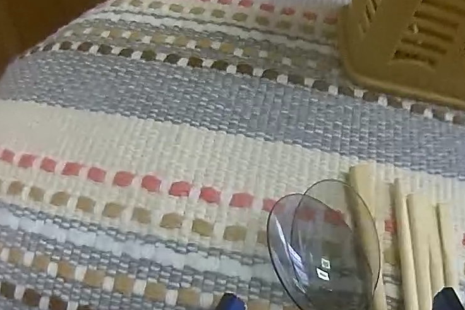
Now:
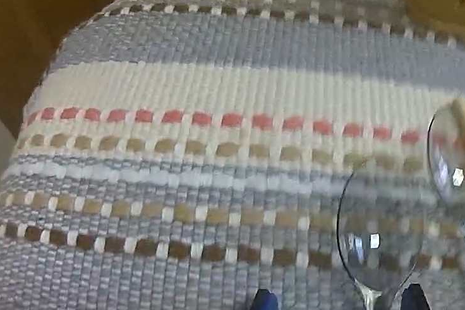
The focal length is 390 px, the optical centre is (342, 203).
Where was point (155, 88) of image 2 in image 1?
[64, 135]
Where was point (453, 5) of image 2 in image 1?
[386, 60]
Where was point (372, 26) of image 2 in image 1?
[293, 80]
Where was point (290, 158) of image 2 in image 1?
[172, 226]
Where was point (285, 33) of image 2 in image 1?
[197, 83]
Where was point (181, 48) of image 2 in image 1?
[95, 94]
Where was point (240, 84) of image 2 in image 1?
[141, 139]
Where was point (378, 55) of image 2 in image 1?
[290, 114]
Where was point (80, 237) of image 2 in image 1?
out of view
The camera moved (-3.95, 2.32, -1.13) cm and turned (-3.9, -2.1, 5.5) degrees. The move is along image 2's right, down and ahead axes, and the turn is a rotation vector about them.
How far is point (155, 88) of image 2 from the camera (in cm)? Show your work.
Same point in image 1: (64, 135)
Lens distortion: too large to triangulate
Depth by eye ≈ 15.4 cm
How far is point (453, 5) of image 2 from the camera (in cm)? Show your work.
Same point in image 1: (386, 60)
Lens distortion: too large to triangulate
Depth by eye ≈ 18.7 cm
